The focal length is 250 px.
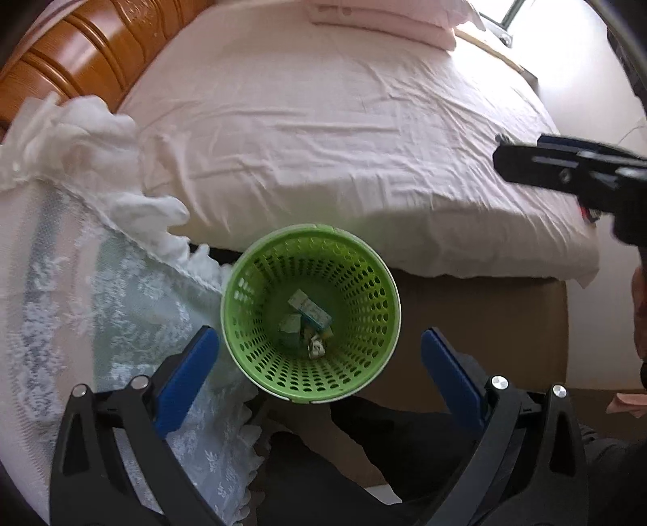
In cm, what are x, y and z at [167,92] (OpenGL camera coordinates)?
(-42.3, 47.7, -47.4)

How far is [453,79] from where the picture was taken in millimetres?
610

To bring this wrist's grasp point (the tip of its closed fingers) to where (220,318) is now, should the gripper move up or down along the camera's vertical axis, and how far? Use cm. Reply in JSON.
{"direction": "down", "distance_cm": 4.4}

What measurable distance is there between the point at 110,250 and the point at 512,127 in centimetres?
107.8

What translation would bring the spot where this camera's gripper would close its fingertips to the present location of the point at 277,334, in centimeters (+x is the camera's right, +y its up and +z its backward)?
(-9.6, -12.8, -42.6)

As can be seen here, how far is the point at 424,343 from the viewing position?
107 millimetres

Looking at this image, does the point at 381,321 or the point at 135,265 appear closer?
the point at 135,265

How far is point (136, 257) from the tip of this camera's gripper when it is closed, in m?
0.187

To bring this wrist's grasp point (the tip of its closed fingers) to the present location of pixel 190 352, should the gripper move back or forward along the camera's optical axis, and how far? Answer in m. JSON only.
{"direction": "back", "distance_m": 0.045}

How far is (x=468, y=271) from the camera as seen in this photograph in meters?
0.613

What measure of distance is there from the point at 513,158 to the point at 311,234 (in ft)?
1.072

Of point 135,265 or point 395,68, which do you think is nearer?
point 135,265

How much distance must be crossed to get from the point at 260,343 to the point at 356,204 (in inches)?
12.84

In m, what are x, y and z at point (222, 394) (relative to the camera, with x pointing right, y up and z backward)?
(-0.176, -0.236, -0.383)

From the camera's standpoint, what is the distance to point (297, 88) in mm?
505

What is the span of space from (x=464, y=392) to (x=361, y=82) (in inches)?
27.95

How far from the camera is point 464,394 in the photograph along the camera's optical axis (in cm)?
6.9

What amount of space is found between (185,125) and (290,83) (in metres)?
0.280

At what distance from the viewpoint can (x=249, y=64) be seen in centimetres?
52.4

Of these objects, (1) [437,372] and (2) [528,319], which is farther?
(2) [528,319]

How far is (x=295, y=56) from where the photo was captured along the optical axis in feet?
1.802

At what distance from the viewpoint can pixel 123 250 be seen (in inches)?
6.74

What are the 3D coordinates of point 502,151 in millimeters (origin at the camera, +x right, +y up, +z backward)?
(80, 49, -79)

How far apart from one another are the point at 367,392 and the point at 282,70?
105.6 cm

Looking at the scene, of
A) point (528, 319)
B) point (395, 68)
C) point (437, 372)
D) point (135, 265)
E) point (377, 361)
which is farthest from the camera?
point (528, 319)

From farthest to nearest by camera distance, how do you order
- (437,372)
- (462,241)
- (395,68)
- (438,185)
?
(395,68), (462,241), (438,185), (437,372)

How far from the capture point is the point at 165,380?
2.63 inches
